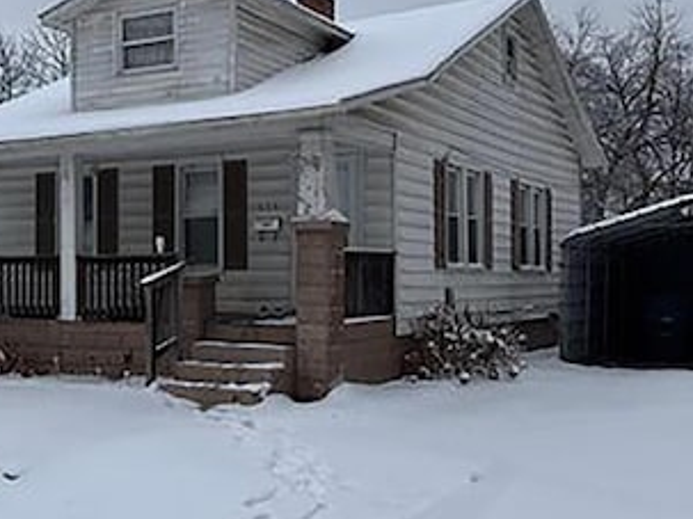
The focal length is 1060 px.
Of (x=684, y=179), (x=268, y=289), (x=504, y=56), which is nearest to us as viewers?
(x=268, y=289)

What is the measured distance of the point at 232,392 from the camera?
11.1m

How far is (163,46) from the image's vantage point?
13991 millimetres

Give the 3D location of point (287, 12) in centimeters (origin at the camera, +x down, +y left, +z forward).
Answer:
(-334, 80, 1431)

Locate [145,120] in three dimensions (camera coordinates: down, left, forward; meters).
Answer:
(-1.65, 2.37, 12.38)

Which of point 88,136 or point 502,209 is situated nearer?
point 88,136

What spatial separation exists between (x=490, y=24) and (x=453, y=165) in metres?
2.10

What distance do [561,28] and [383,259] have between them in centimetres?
2574

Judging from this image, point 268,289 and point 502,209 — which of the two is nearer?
point 268,289

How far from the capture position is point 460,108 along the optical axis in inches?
607

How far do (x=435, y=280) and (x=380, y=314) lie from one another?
6.20ft

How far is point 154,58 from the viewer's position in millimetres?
14058

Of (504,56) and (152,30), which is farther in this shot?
(504,56)

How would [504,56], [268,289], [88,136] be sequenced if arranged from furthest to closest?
[504,56] > [268,289] > [88,136]

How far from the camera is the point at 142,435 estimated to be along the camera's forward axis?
29.5 ft

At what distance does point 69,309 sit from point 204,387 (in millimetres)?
2834

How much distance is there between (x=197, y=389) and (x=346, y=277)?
2.17 meters

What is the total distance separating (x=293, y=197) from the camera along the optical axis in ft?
46.9

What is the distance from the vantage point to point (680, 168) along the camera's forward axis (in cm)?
3332

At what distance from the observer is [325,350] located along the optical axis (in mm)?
11338

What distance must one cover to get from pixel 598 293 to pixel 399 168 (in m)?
5.89

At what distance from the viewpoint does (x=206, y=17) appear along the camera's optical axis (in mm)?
13642

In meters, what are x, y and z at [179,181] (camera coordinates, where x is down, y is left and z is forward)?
(-1.12, 2.39, 15.10)
